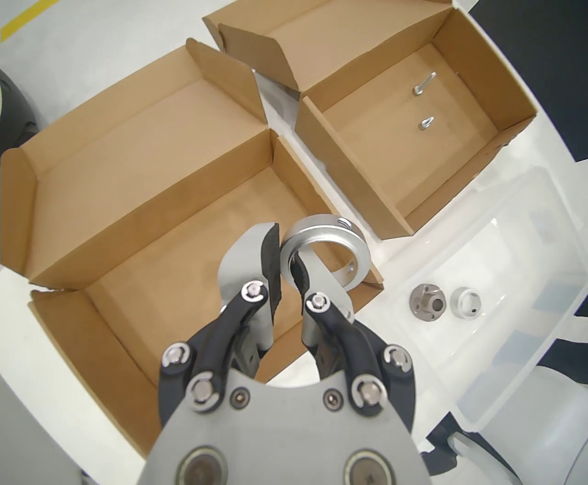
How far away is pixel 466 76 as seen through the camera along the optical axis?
0.347m

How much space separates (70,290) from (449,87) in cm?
64.1

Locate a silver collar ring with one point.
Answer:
[324,249]

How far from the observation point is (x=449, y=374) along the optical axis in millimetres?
320

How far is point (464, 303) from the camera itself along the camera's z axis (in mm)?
336

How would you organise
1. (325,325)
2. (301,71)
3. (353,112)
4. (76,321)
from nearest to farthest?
(325,325)
(76,321)
(301,71)
(353,112)

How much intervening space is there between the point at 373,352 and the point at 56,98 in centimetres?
57.8

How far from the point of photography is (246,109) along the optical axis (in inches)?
10.52

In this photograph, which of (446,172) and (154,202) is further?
(446,172)

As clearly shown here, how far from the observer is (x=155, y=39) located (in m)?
0.362

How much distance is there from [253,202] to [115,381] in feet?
0.876

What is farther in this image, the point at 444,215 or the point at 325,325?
the point at 444,215

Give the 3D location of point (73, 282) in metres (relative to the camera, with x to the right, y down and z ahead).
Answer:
(-0.254, 0.044, 0.246)

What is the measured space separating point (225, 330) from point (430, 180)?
0.387 metres

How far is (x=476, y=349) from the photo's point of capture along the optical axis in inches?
12.86

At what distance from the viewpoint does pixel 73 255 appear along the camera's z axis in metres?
0.220

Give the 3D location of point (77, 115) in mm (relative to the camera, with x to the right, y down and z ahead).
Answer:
(-327, -203, 317)

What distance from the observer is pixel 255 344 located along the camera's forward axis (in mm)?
88
